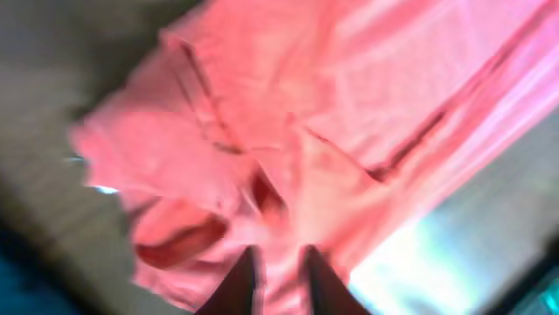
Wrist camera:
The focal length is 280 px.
Operator: How far must the arm move sideways so the gripper is aligned with the red fabric located at (x=309, y=114)?
Robot: right: 25 mm
Operator: What forward advance puts the fingertips level with the red fabric located at (x=309, y=114)?
Robot: 172 mm
